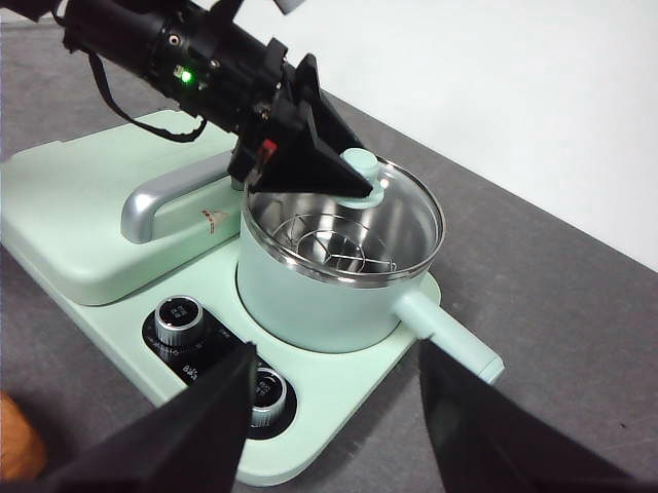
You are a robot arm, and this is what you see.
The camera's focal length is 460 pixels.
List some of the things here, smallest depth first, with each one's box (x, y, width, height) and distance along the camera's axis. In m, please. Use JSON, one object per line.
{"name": "orange brown object", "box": [0, 392, 46, 89], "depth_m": 0.280}
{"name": "mint green pot", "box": [236, 159, 268, 223], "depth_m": 0.311}
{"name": "mint green electric cooker", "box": [0, 125, 503, 361], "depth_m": 0.367}

